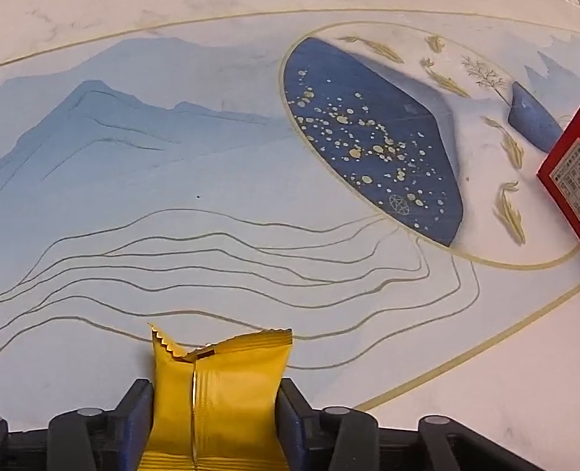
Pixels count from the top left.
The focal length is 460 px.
Estimate the true distance between the spot at (x=344, y=283) and the spot at (x=270, y=86).
[a] 66mm [b] 310mm [c] 674mm [d] 143mm
Answer: d
Straight-line distance, the spot at (x=182, y=67) to the spot at (x=536, y=424)?
[a] 287mm [b] 614mm
Answer: a
dist the spot at (x=561, y=236) to the spot at (x=299, y=466)?
[a] 239mm [b] 110mm
Answer: a
Can you tell how far the spot at (x=270, y=86) is from the camera?
[a] 162mm [b] 93mm [c] 282mm [d] 490mm
Answer: c
Taking the spot at (x=182, y=67) as the reference, how far behind it is the spot at (x=517, y=19) in depth?
[a] 53mm [b] 195mm [c] 373mm [d] 102mm
Answer: b
Is the spot at (x=299, y=466) nearer to the camera than the spot at (x=561, y=236), or the other way round?
[a] the spot at (x=561, y=236) [b] the spot at (x=299, y=466)
Answer: b
What is the distance between the camera and the spot at (x=536, y=424)?
[a] 182mm [b] 382mm
Answer: a
Depth estimate for the spot at (x=344, y=283), please.
[a] 206mm [b] 119mm [c] 68mm [d] 357mm
Answer: a
